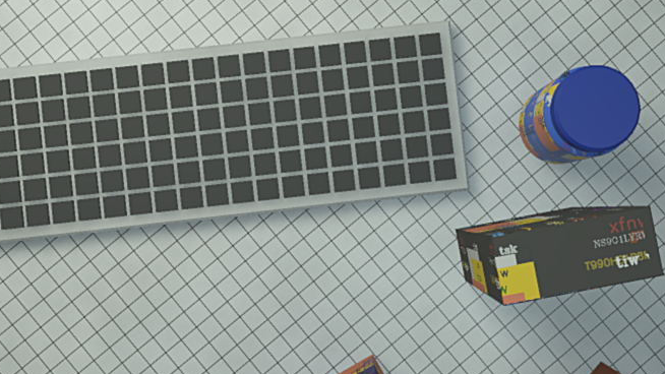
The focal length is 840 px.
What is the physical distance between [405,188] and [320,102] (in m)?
0.09

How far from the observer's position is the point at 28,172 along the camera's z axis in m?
0.64

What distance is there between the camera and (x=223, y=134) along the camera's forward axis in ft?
2.09

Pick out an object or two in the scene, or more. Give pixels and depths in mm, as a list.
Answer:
- jar (580, 115): 530 mm
- box (559, 252): 467 mm

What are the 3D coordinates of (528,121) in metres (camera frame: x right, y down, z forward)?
(0.141, -0.047, 0.602)

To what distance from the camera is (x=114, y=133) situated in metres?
0.64

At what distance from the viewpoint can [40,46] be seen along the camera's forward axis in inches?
25.85

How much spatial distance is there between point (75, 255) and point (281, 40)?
0.740 feet

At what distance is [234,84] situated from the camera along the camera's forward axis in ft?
2.08

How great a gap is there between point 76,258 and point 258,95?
18.6 centimetres

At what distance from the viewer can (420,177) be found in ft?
2.06

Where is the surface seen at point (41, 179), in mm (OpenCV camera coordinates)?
(-215, -6, 637)

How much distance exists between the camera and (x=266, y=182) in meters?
0.63

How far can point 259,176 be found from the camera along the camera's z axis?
635mm

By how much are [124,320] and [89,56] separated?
20.3 cm
